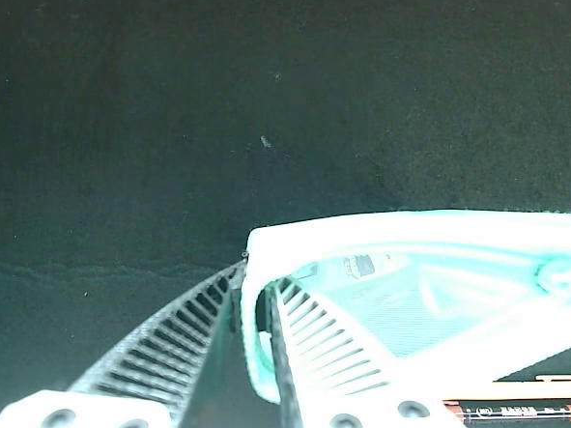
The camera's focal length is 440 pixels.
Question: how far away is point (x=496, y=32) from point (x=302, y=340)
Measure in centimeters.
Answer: The distance is about 31.2 centimeters.

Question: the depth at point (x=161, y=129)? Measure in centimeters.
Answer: Its depth is about 31.3 centimeters.

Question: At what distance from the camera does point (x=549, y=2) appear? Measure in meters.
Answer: Its depth is about 0.325 meters.

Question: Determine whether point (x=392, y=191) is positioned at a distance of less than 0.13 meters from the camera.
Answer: No

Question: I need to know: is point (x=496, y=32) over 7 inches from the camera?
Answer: Yes

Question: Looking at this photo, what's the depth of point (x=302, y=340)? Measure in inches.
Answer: It's roughly 4.2 inches from the lens.

